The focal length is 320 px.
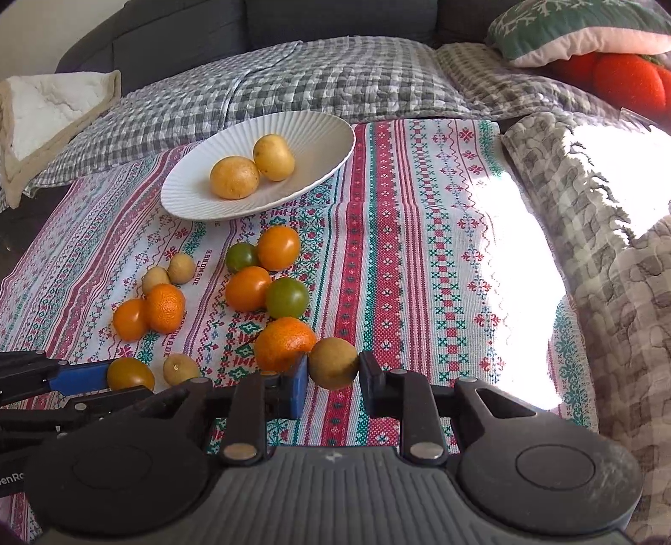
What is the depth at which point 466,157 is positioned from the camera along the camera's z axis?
0.312 m

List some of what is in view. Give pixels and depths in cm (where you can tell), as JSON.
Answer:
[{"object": "striped embroidered cloth", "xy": [420, 252], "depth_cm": 23.7}, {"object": "folded pale blanket", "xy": [51, 112]}, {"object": "orange", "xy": [284, 344], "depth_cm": 16.8}, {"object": "small tan round fruit", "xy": [333, 363], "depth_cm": 13.6}]

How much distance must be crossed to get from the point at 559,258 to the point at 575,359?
0.344ft

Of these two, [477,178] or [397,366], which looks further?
[477,178]

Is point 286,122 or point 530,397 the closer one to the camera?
point 530,397

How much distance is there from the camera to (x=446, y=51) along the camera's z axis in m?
0.605

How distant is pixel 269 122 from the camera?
1.198 ft

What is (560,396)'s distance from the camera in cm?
14.4

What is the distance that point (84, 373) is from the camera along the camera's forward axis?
14.1cm

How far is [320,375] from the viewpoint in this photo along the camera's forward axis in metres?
0.136

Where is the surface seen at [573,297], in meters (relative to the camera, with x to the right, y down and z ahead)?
(0.187, 0.018, 0.196)

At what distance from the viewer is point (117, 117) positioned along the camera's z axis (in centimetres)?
53.4

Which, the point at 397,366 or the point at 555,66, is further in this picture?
the point at 555,66

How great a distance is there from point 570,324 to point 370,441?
15.1cm

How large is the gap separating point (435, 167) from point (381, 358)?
8.35 inches

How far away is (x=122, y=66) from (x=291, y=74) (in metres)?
0.905

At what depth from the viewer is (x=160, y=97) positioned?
51.0 centimetres

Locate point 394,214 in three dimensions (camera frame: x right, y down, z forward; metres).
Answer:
(0.048, -0.048, 0.251)
